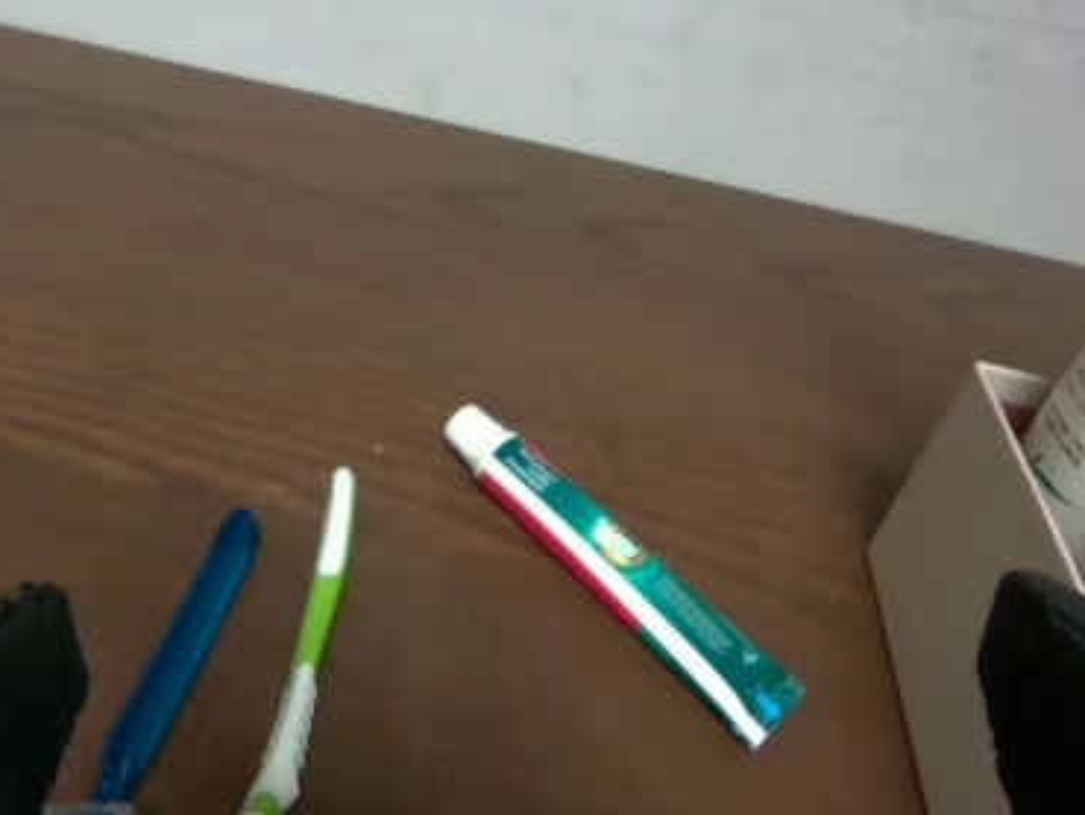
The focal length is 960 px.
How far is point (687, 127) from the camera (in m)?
0.602
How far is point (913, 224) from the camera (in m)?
0.626
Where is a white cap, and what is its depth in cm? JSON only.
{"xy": [473, 432], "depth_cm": 34.2}
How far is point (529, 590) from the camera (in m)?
0.310
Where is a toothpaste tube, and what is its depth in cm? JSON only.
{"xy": [740, 681], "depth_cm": 28.5}
